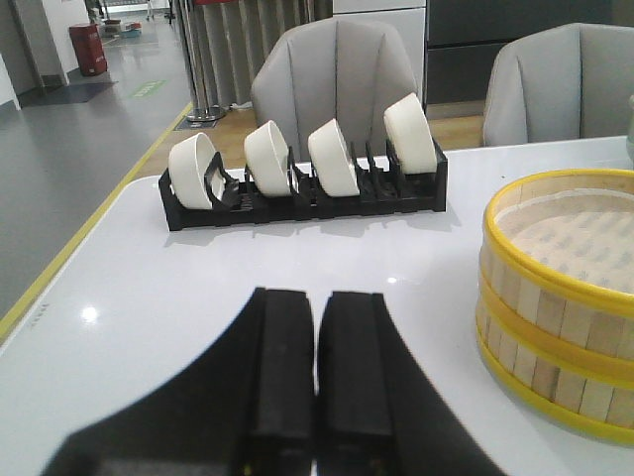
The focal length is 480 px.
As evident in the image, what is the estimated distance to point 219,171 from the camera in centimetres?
76.7

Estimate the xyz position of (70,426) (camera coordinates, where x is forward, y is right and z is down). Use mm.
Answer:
(415, -209, 178)

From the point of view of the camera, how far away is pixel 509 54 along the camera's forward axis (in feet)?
3.309

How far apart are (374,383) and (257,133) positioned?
2.127ft

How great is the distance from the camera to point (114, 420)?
6.9 cm

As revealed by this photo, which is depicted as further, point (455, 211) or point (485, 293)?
point (455, 211)

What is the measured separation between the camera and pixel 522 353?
38.7cm

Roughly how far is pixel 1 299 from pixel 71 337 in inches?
71.05

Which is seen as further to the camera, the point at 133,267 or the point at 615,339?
the point at 133,267

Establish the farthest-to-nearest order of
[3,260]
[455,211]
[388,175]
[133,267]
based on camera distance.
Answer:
1. [3,260]
2. [388,175]
3. [455,211]
4. [133,267]

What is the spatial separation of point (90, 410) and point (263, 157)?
37.3cm

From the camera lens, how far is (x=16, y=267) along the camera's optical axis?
2203 mm

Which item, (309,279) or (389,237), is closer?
(309,279)

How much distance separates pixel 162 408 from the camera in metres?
0.072

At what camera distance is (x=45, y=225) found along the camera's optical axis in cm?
254.2

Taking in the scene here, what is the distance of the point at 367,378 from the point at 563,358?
32.9 centimetres

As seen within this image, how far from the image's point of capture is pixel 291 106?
1.458m

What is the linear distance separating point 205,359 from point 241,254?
21.99 inches

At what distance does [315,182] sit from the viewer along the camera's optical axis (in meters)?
0.729

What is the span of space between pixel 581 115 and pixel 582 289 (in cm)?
83.3

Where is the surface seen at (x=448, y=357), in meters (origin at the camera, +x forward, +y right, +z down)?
(0.451, 0.120, 0.131)

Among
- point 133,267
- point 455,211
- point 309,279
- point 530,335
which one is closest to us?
point 530,335

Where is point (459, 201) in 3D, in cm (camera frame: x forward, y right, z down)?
(71.9, 20.9, -2.1)
